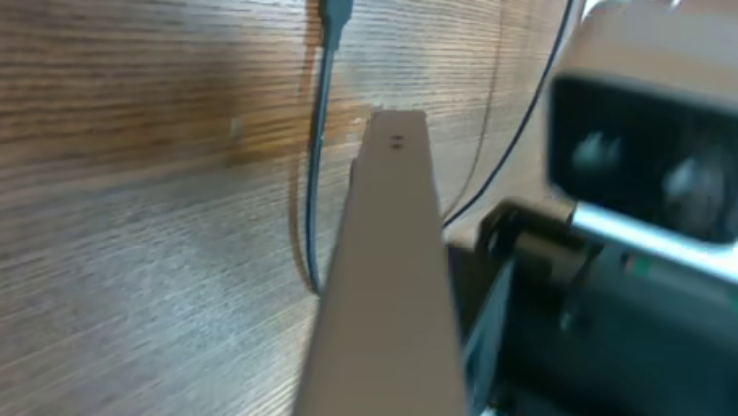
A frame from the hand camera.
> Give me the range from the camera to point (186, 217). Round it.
About 18 cm from the camera.
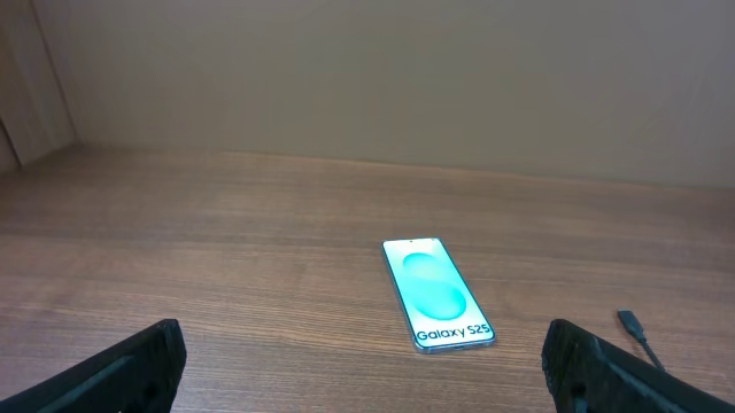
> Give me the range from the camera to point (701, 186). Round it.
About 62 cm from the camera.
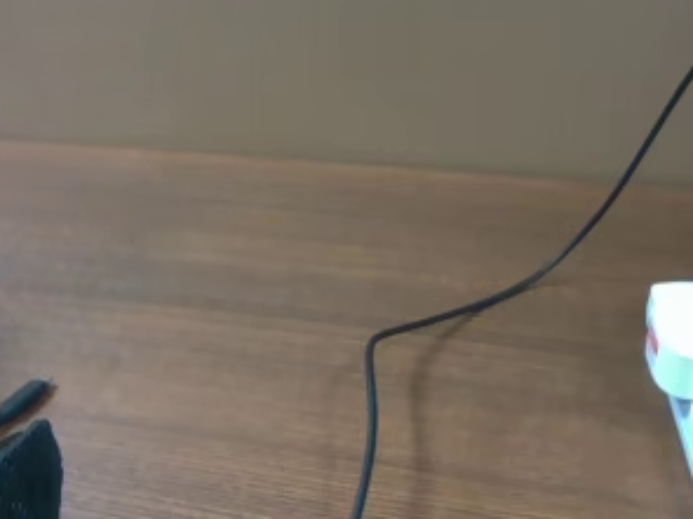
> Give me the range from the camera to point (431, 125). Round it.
About 62 cm from the camera.
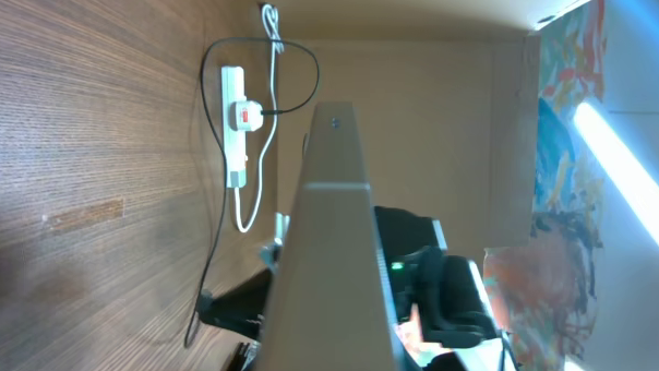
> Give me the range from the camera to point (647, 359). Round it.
About 231 cm from the camera.
